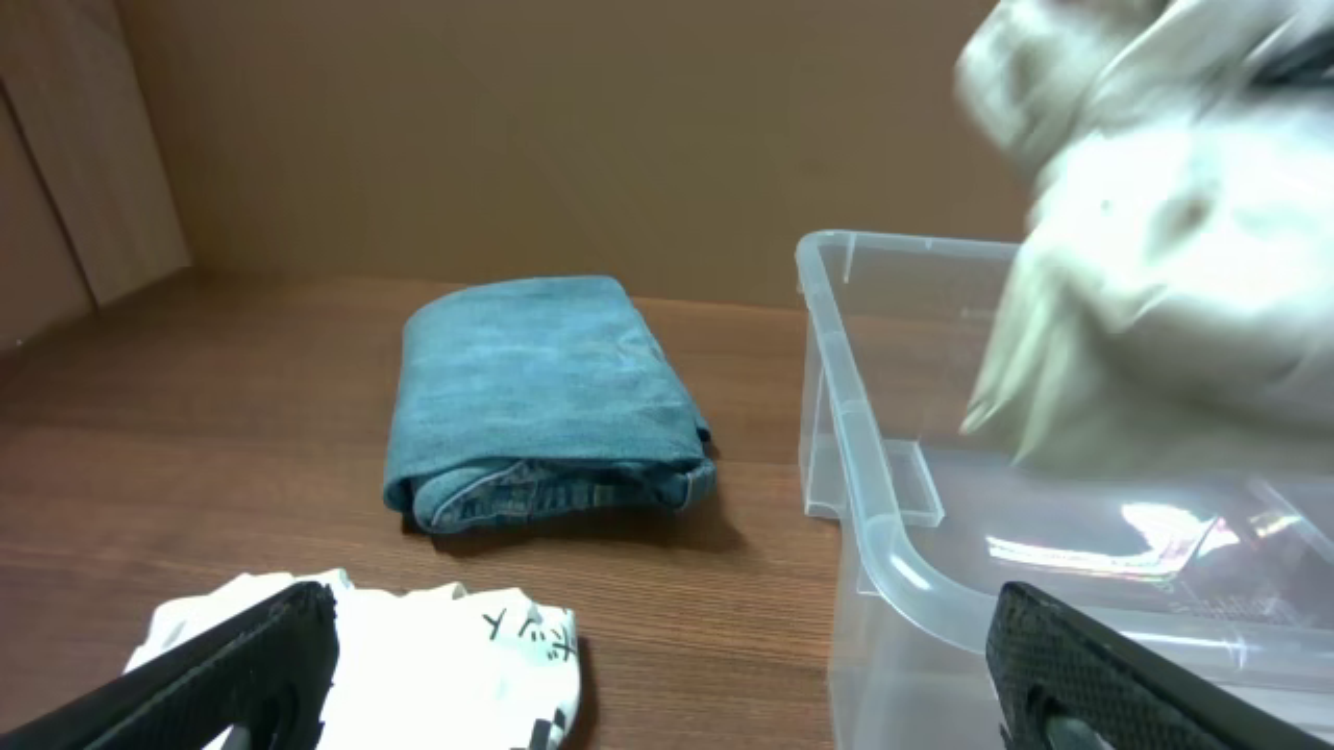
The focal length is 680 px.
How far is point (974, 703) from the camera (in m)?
0.182
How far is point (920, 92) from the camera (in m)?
0.516
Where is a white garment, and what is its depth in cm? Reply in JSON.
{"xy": [455, 676], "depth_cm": 24.3}
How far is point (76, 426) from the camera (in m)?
0.411
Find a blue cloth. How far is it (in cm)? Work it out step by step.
Position in the image: (549, 423)
Edges: (395, 415), (683, 386)
Apparent size = √((683 − 395)² + (415 − 386)²) = 289 px
Physical size ≈ 16.4 cm
Distance = focal length × physical size ÷ apparent size = 680 × 16.4 ÷ 289 = 38.6 cm
